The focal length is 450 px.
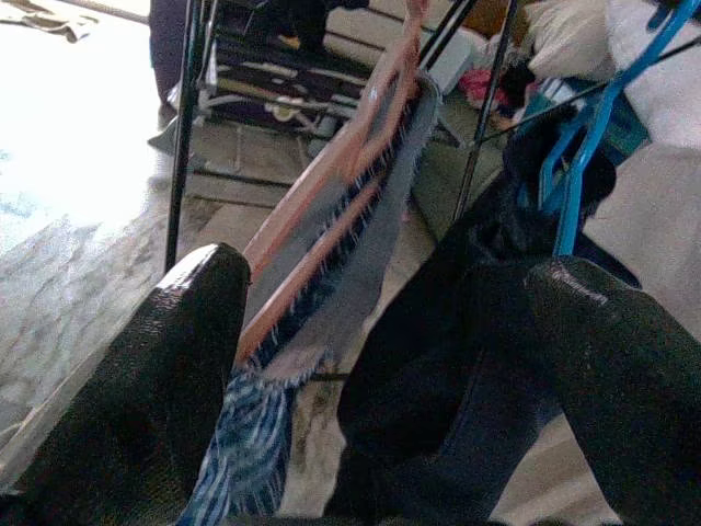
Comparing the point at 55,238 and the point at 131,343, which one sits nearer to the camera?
the point at 131,343

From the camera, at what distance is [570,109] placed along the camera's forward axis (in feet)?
1.011

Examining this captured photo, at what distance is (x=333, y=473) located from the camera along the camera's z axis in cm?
83.5

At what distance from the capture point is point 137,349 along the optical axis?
6.2 centimetres

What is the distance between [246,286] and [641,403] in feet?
0.263

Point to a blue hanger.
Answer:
(581,153)

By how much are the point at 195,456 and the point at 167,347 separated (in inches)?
0.92

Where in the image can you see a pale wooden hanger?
(318,175)

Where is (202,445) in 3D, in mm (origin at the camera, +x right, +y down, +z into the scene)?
(-26, 33, 79)

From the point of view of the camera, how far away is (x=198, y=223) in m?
1.238

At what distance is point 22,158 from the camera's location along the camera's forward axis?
120.6 cm

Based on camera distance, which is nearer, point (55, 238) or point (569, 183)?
point (569, 183)

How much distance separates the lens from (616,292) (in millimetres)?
78

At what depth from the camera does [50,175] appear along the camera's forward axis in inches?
46.85

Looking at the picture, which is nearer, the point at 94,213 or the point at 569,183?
the point at 569,183

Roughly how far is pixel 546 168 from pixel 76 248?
3.482 feet

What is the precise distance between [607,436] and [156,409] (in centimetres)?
7.1

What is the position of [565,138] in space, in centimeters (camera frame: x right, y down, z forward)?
(14.5, -8.1, 29.9)

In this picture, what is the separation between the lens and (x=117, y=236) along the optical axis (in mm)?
1102
